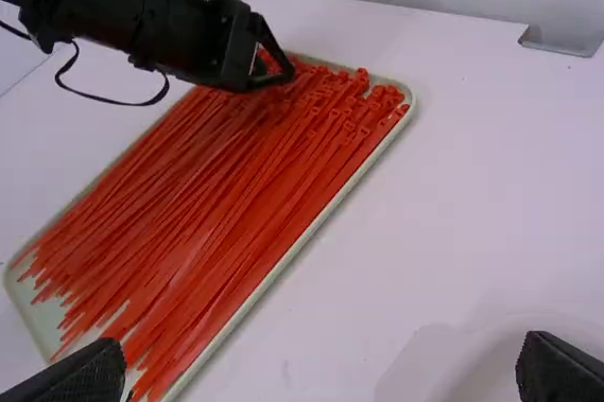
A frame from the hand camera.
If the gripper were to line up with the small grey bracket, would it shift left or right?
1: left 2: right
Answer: 2
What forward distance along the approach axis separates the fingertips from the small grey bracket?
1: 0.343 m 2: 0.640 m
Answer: 1
